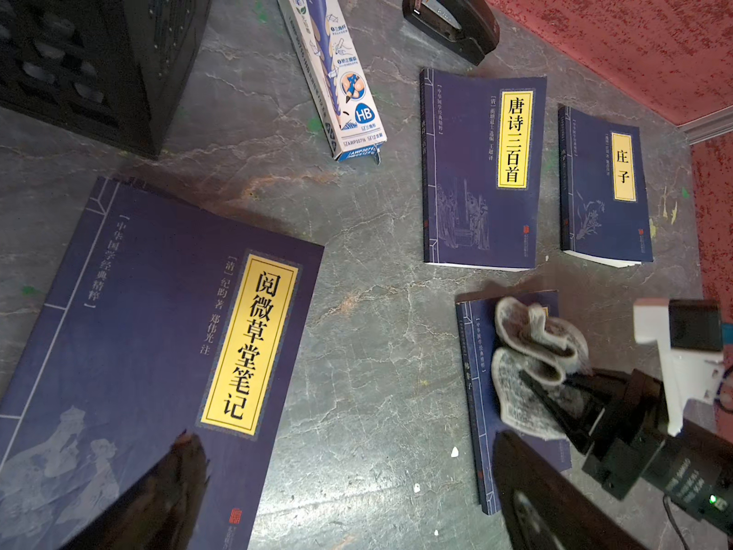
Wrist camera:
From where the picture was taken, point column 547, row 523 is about 0.074 m away.
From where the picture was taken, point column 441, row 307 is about 0.305 m away.
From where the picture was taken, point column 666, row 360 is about 0.243 m away.
